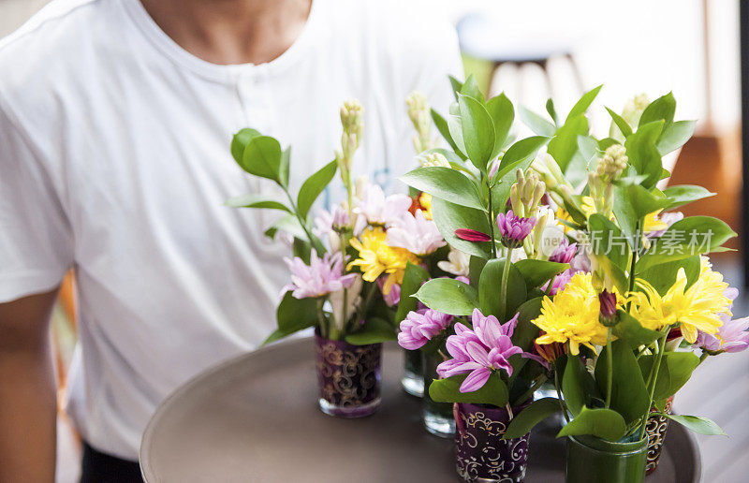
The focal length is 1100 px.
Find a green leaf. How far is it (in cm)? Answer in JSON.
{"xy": [686, 241], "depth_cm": 69.5}
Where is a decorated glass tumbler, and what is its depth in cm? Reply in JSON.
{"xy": [348, 377], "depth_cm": 88.0}
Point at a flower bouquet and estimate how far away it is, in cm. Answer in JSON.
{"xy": [339, 261], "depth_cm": 84.2}
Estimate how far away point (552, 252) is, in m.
0.76
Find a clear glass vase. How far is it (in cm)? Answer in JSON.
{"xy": [433, 408], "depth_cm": 86.2}
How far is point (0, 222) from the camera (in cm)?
101.3
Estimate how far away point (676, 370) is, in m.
0.73
